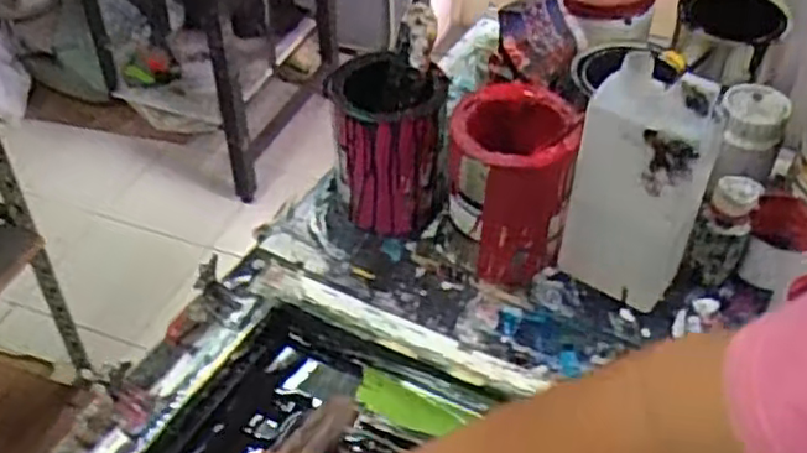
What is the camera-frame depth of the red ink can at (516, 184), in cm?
75.4
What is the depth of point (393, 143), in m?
0.76
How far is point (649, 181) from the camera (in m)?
0.66
